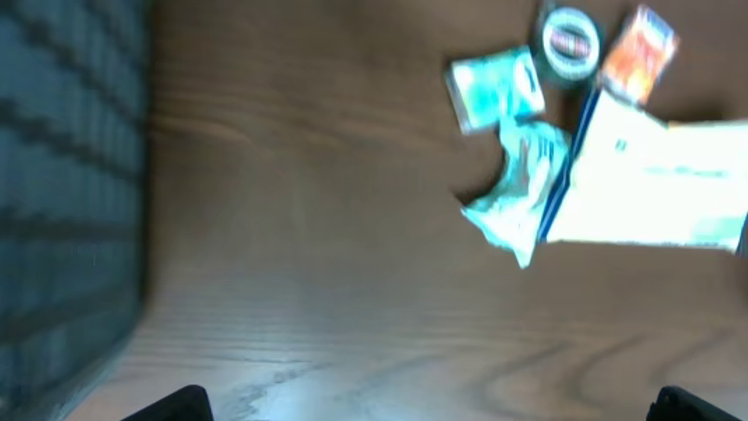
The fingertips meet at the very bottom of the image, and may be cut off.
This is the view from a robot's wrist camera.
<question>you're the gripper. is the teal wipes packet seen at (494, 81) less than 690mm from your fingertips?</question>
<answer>yes</answer>
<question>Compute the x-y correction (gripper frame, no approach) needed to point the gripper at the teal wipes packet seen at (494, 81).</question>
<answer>right 55mm, up 34mm</answer>
